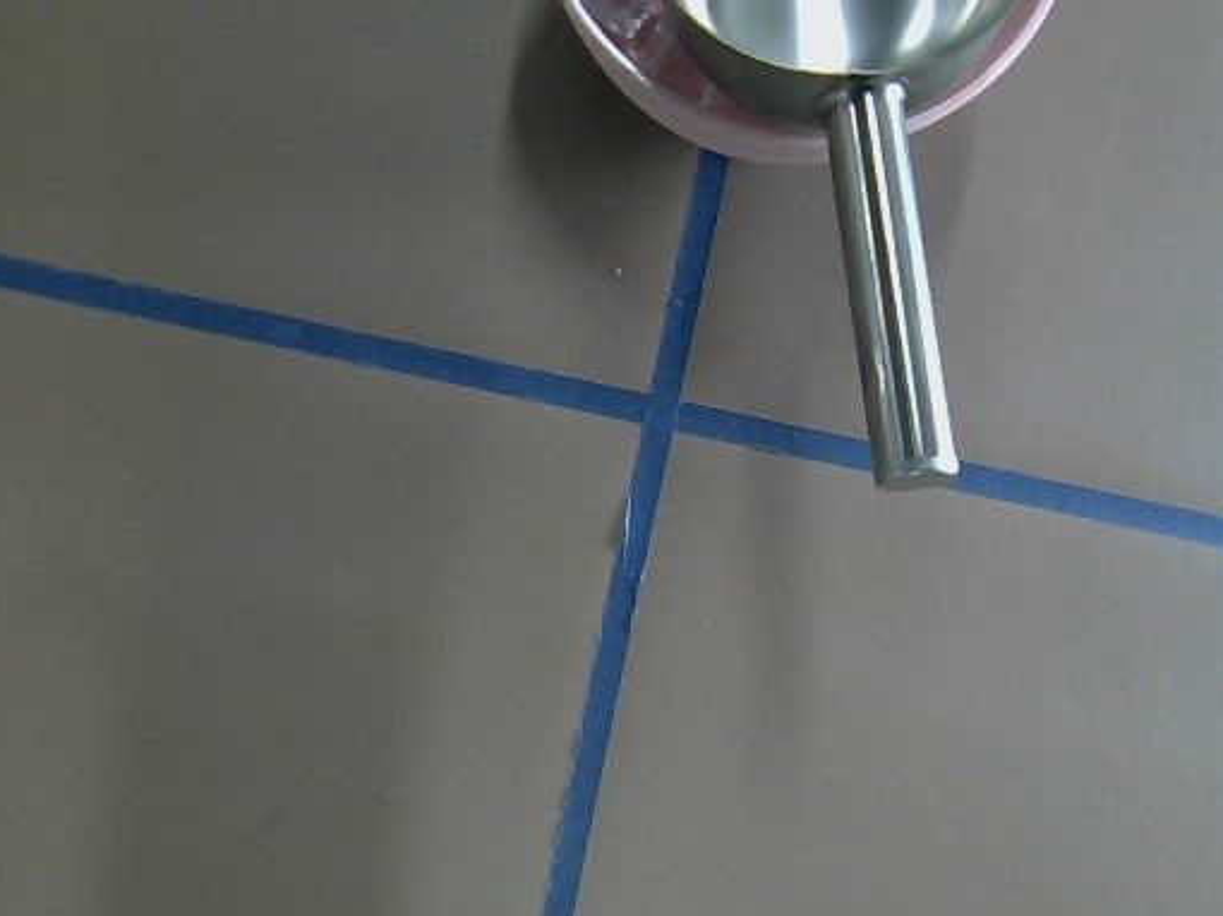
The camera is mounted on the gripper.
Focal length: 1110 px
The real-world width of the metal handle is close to 1.7 cm.
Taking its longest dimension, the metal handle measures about 9.5 cm.
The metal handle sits 24.9 cm from the camera.
